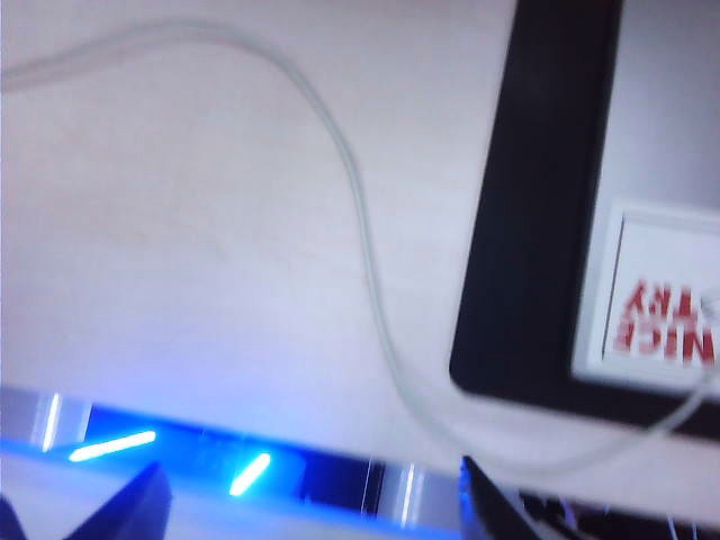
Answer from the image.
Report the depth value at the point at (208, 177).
That's 12 in.
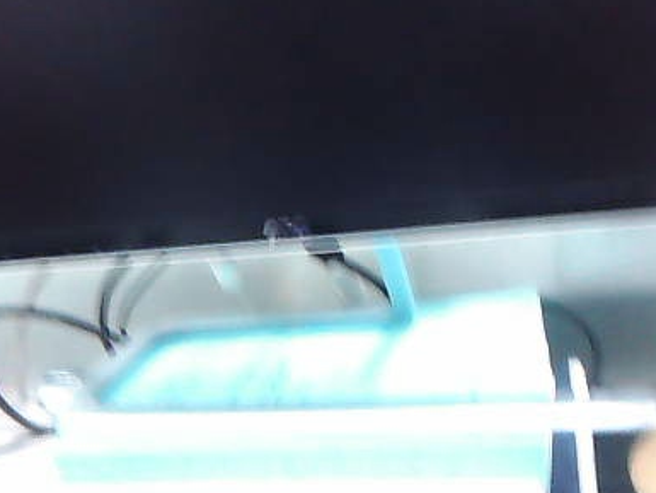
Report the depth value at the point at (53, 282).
That's 25 in.
